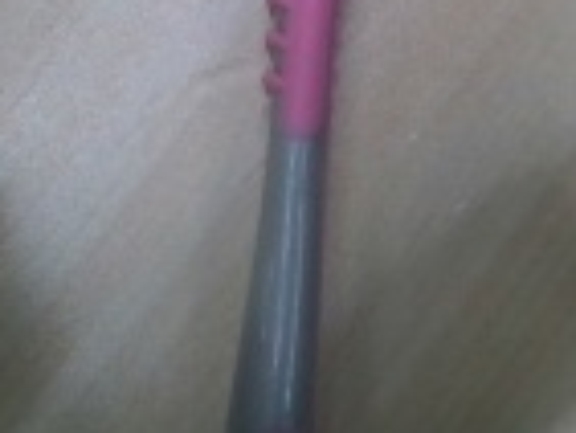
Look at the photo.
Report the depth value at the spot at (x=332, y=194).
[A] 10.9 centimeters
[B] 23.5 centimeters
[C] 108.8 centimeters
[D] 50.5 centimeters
[A]
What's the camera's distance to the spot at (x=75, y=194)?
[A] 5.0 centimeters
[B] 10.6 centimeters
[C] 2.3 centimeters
[B]
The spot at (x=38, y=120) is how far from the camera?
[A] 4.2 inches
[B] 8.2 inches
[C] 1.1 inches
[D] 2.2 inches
[A]
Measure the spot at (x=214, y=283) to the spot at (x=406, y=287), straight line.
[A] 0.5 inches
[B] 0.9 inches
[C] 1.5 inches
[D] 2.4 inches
[B]
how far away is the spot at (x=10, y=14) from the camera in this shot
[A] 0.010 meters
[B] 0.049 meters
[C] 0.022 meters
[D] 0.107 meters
[D]
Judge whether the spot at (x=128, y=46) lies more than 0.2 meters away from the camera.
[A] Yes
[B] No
[B]
